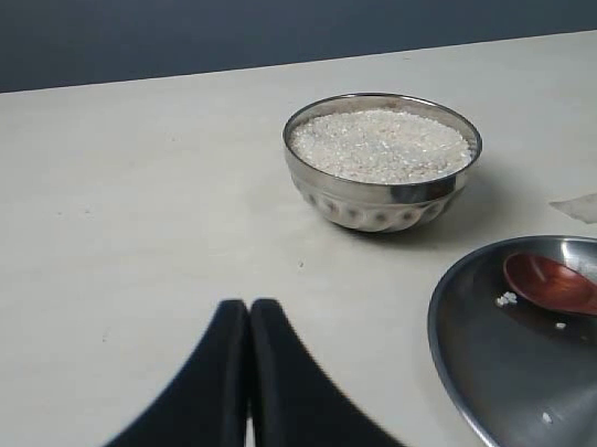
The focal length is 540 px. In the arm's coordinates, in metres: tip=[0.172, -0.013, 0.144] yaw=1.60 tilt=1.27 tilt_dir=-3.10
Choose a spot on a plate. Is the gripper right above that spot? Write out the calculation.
Plate: at (520, 398)
Where the gripper would land: below the picture
Error right in the picture ≈ 0.142 m
Error up in the picture ≈ 0.088 m
Picture right, in the arm's axes = (cos(yaw), sin(yaw)) = (cos(1.60), sin(1.60)) = (-0.029, 1.000)
Picture up, in the arm's axes = (-sin(yaw), cos(yaw)) = (-1.000, -0.029)
Move = error right × picture right + error up × picture up = 0.142 × (-0.029, 1.000) + 0.088 × (-1.000, -0.029) = (-0.092, 0.139) m
New position = tip + move = (0.172, -0.013) + (-0.092, 0.139) = (0.080, 0.126) m
Length of the move = √((-0.092)² + 0.139²) = 0.167 m
Lined up (within 0.02 m)? 0.167 ≥ 0.02, so no
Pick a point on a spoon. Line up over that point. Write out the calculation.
Spoon: at (553, 283)
Where the gripper would land: below the picture
Error right in the picture ≈ 0.189 m
Error up in the picture ≈ 0.163 m
Picture right, in the arm's axes = (cos(yaw), sin(yaw)) = (cos(1.60), sin(1.60)) = (-0.029, 1.000)
Picture up, in the arm's axes = (-sin(yaw), cos(yaw)) = (-1.000, -0.029)
Move = error right × picture right + error up × picture up = 0.189 × (-0.029, 1.000) + 0.163 × (-1.000, -0.029) = (-0.168, 0.184) m
New position = tip + move = (0.172, -0.013) + (-0.168, 0.184) = (0.004, 0.171) m
Length of the move = √((-0.168)² + 0.184²) = 0.249 m
Already lined up (within 0.02 m)? 0.249 ≥ 0.02, so no
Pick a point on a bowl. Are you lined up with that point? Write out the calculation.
Bowl: at (382, 161)
Where the gripper would land: below the picture
Error right in the picture ≈ 0.092 m
Error up in the picture ≈ 0.234 m
Picture right, in the arm's axes = (cos(yaw), sin(yaw)) = (cos(1.60), sin(1.60)) = (-0.029, 1.000)
Picture up, in the arm's axes = (-sin(yaw), cos(yaw)) = (-1.000, -0.029)
Move = error right × picture right + error up × picture up = 0.092 × (-0.029, 1.000) + 0.234 × (-1.000, -0.029) = (-0.237, 0.085) m
New position = tip + move = (0.172, -0.013) + (-0.237, 0.085) = (-0.065, 0.072) m
Length of the move = √((-0.237)² + 0.085²) = 0.252 m
Lined up (within 0.02 m)? 0.252 ≥ 0.02, so no
